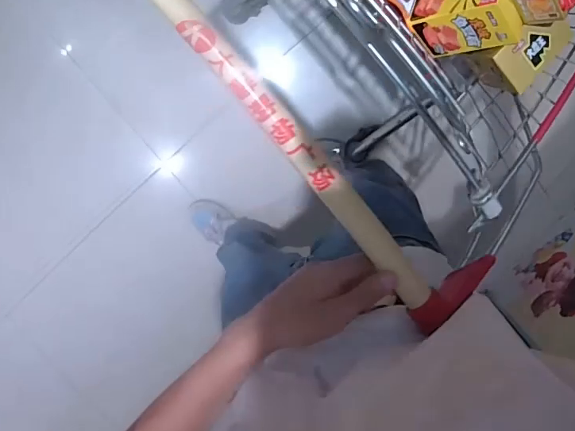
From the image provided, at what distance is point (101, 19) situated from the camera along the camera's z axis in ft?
3.987

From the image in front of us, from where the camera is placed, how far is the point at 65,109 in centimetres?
130.8

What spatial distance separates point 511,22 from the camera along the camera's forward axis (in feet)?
1.764

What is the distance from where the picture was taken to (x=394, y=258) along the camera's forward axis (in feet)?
1.361

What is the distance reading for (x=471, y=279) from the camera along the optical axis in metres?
0.425

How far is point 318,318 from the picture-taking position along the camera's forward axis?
1.320ft

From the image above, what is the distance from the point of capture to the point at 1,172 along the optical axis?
1.350m

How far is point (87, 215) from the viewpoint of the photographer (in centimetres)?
143.8

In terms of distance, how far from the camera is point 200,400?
38.7cm

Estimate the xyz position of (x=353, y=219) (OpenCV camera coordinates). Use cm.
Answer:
(5.4, 0.4, 40.2)
